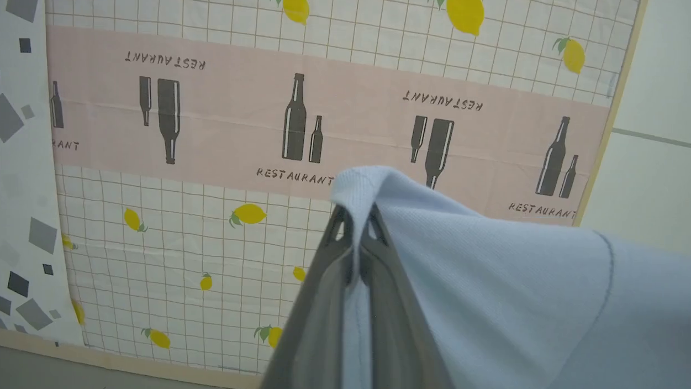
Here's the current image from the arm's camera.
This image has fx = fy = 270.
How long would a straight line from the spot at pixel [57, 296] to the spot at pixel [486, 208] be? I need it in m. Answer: about 1.066 metres
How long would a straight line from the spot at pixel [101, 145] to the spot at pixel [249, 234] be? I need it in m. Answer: about 0.359 metres
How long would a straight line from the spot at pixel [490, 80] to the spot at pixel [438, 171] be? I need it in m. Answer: about 0.203 metres
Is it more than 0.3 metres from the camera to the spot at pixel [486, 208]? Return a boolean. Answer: true
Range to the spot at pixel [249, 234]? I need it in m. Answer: about 0.612 metres
